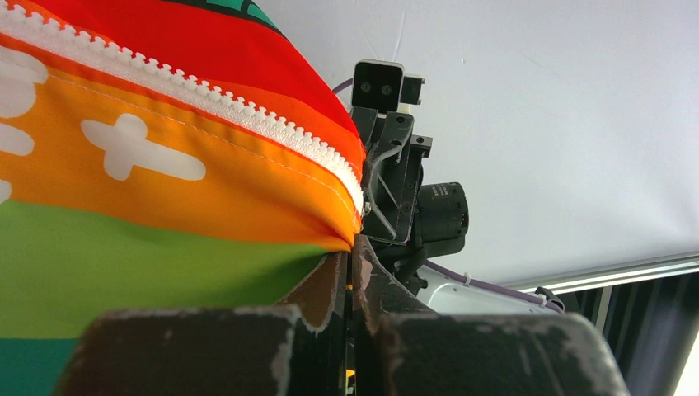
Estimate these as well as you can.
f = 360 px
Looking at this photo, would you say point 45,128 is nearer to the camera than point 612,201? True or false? true
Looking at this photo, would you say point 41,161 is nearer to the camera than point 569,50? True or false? true
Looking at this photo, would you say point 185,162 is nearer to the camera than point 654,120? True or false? true
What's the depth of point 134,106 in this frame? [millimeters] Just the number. 106
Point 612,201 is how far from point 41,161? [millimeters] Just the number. 862
